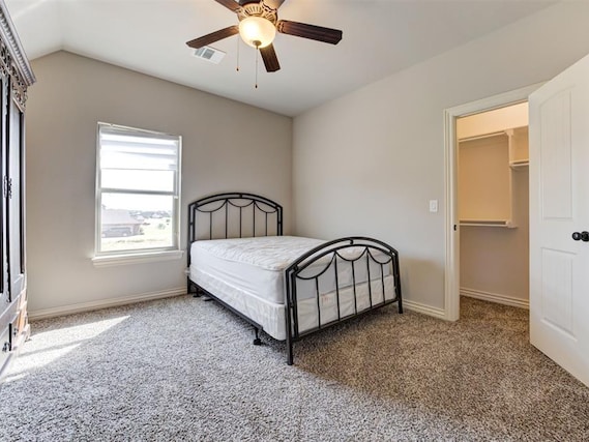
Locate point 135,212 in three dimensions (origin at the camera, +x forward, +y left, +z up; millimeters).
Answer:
(3293, 1858, 96)

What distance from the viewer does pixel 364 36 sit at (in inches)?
99.8

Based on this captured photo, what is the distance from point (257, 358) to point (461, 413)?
1255 mm

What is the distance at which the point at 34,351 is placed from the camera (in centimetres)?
210

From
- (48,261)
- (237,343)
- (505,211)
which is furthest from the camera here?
(505,211)

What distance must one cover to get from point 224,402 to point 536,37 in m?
3.42

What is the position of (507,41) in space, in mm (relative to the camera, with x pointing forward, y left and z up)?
(2396, -1783, 1498)

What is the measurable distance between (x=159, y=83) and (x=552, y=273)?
4.23 meters

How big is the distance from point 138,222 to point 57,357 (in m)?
1.63

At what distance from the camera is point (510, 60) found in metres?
2.39

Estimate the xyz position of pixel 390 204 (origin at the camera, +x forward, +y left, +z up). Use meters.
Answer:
(3.24, -1.09, 0.19)

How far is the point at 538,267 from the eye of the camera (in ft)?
7.11

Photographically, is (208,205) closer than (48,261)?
No

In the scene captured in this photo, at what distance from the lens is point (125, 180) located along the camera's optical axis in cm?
321

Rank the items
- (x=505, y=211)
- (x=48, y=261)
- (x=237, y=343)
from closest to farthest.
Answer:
(x=237, y=343) < (x=48, y=261) < (x=505, y=211)

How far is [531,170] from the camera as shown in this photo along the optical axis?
2.23 metres

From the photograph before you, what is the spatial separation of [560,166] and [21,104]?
3696 millimetres

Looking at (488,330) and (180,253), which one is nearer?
(488,330)

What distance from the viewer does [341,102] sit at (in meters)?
3.83

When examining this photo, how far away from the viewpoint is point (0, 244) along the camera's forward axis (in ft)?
4.62

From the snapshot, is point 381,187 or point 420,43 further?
point 381,187

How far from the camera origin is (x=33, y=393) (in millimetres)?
1619

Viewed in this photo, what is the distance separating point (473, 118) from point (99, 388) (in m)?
4.50
